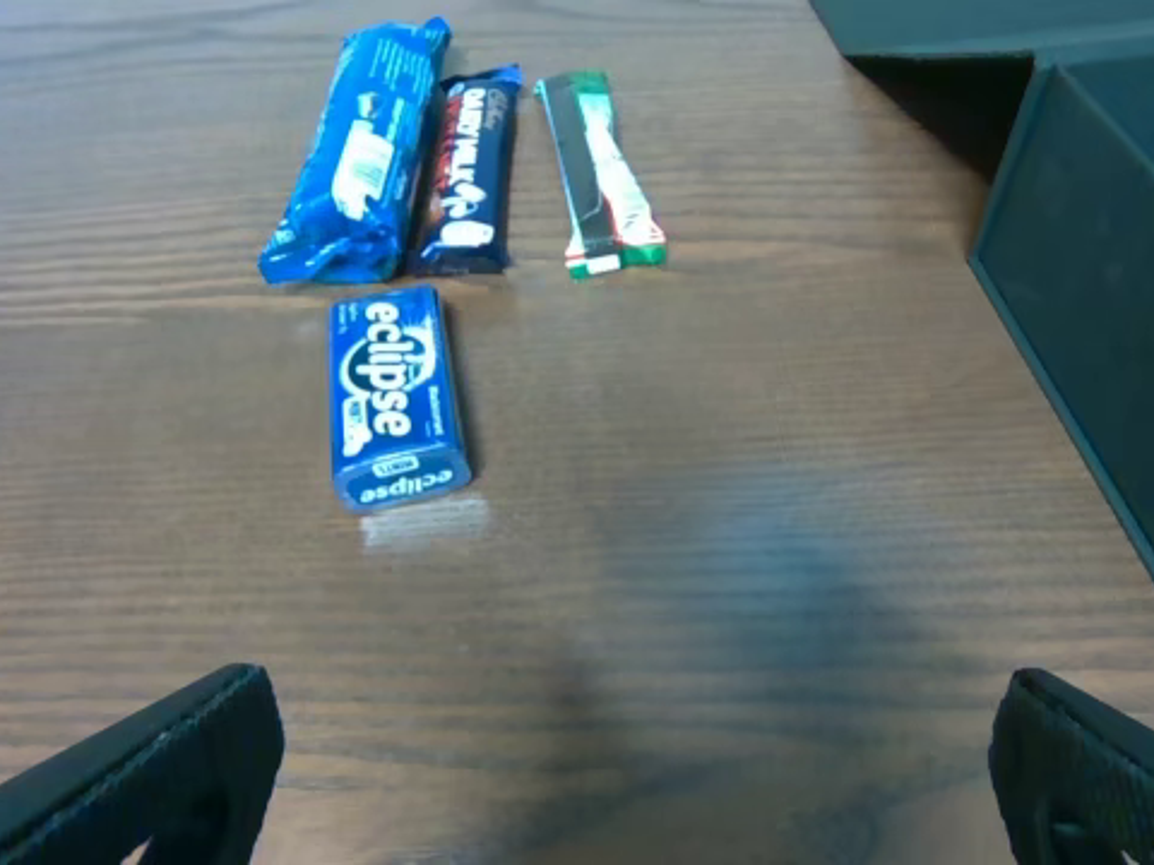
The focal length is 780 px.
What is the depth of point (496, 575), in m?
0.232
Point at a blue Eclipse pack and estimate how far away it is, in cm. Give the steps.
Position in the image: (400, 452)
Edge pixels: (331, 409), (452, 388)
Span in the image = √((452 - 331)² + (409 - 388)²) = 123 px
Physical span ≈ 3.8 cm
Depth = focal length · physical span / span in the image = 780 · 3.8 / 123 = 24.1 cm
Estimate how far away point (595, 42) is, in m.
0.424
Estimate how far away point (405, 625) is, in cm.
22.4
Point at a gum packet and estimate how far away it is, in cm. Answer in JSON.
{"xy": [614, 231], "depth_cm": 30.5}
